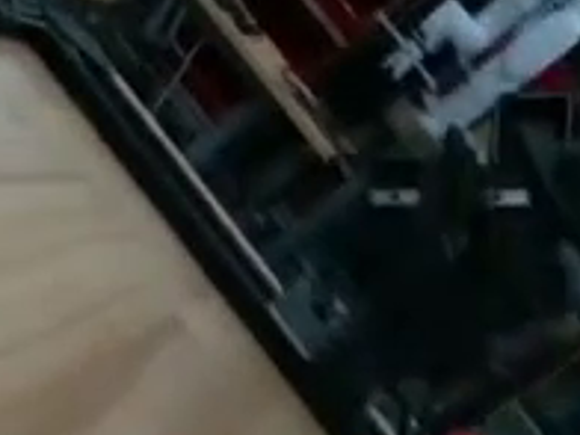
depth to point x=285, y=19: 3.87m.
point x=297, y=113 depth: 2.77m.
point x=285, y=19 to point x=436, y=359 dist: 3.26m.
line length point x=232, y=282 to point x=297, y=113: 2.05m.
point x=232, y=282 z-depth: 0.75m.
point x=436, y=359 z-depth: 0.73m.
